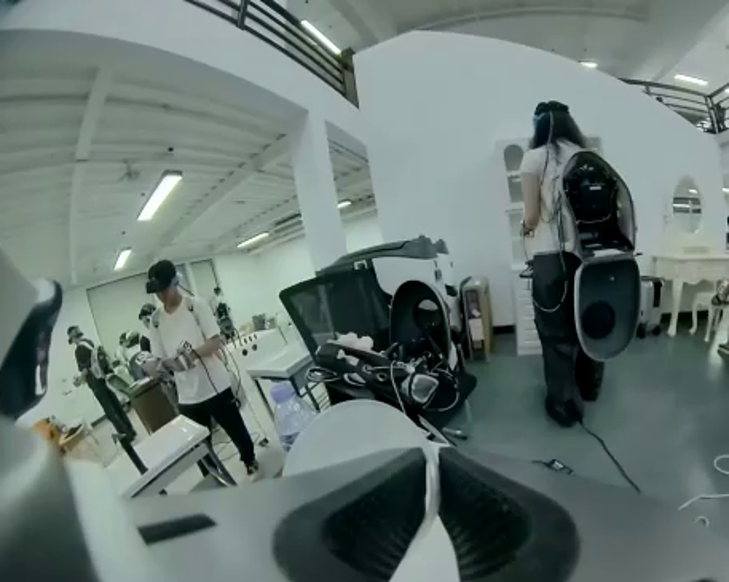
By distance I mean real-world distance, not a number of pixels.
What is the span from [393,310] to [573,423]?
43.96 inches

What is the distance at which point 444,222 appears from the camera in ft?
7.39

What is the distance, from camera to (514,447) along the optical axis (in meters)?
0.83

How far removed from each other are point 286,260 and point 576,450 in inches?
220.45

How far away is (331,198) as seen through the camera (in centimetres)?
199.0

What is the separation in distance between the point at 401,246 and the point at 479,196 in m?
1.31

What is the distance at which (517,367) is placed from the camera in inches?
58.05

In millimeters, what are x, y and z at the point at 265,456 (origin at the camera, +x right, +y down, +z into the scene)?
(-880, 1286, 1695)

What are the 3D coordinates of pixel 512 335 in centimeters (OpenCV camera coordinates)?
(145.3, 41.9, 203.3)

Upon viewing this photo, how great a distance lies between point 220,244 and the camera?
5535 mm

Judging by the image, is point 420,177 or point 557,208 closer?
point 557,208

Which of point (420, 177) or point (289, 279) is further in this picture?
point (289, 279)

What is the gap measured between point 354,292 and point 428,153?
72.80 inches

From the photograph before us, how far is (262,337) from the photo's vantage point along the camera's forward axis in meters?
4.07

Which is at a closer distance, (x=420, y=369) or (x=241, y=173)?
(x=420, y=369)

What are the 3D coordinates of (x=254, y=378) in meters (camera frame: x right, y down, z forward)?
(-0.814, 0.597, 1.664)

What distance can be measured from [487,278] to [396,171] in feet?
4.78

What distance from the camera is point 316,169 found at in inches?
74.06

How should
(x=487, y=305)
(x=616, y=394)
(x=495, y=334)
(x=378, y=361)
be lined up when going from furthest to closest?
(x=495, y=334) > (x=487, y=305) > (x=616, y=394) > (x=378, y=361)

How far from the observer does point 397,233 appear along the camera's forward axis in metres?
2.56

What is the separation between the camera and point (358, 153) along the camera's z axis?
2788 millimetres

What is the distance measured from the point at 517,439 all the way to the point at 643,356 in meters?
1.37

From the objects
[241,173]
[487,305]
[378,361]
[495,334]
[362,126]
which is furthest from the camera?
[241,173]
